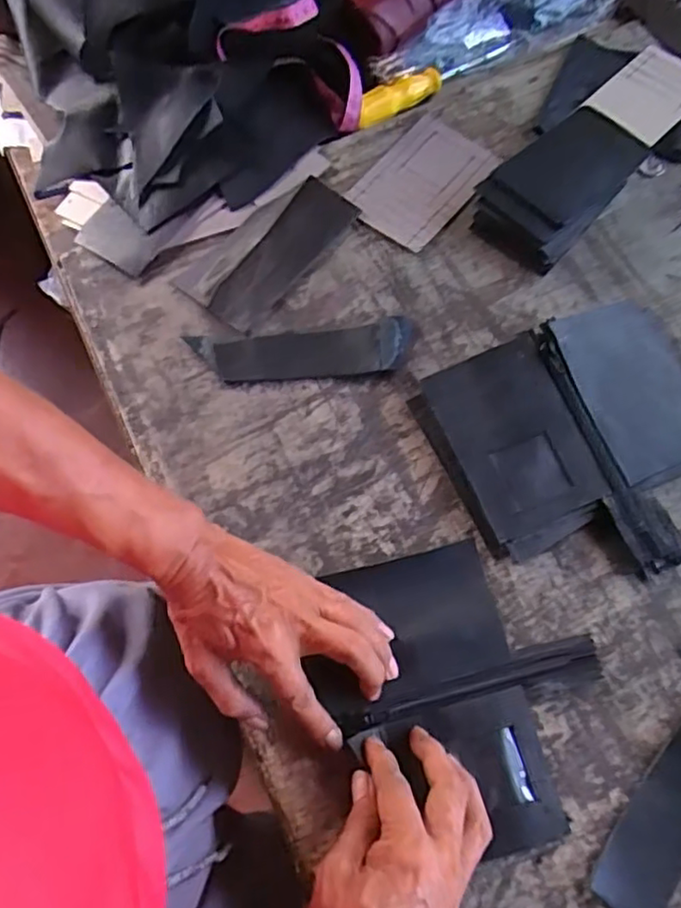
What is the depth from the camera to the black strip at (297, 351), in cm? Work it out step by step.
Edges: (193, 351), (413, 329)
True span across the line of sight ≈ 17.5 cm
Apparent span = sqrt((413 - 193)^2 + (351 - 329)^2) = 221 px
Focal length ≈ 640 px
Distance from the camera = focal length * true span / apparent span = 640 * 17.5 / 221 = 50.7 cm
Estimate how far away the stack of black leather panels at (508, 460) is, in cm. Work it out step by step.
Edges: (466, 359), (557, 543)
True span across the line of sight ≈ 14.8 cm
Apparent span = sqrt((557 - 466)^2 + (543 - 359)^2) = 205 px
Distance from the camera = focal length * true span / apparent span = 640 * 14.8 / 205 = 46.2 cm
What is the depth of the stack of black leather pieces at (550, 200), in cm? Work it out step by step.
Edges: (610, 120), (498, 248)
True span across the line of sight ≈ 14.5 cm
Apparent span = sqrt((610 - 498)^2 + (248 - 120)^2) = 170 px
Distance from the camera = focal length * true span / apparent span = 640 * 14.5 / 170 = 54.6 cm
